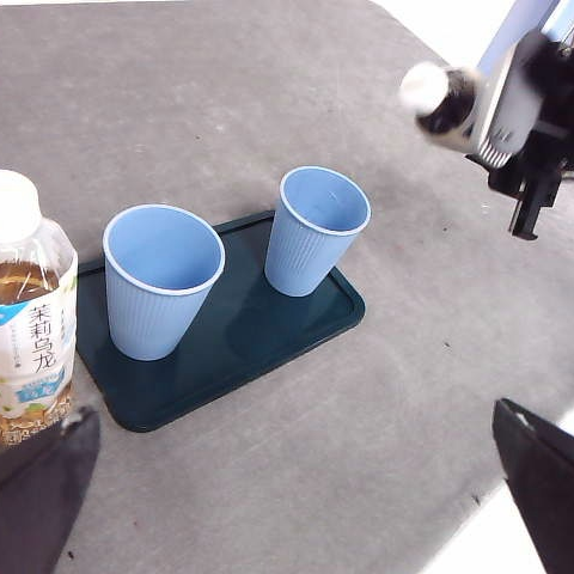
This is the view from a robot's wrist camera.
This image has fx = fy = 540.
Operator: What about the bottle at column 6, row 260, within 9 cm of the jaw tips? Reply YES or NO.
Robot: NO.
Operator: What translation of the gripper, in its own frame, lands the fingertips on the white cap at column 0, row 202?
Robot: Left by 13.3 cm / up by 2.2 cm / forward by 13.5 cm.
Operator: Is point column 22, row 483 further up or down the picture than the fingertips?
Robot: Down.
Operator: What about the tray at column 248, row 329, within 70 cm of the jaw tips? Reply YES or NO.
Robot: YES.
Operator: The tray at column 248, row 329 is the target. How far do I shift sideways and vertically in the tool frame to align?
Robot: Left by 4.8 cm / down by 14.4 cm.
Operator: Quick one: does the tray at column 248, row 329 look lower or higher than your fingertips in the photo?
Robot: Higher.
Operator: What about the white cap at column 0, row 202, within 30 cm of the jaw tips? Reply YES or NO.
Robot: YES.
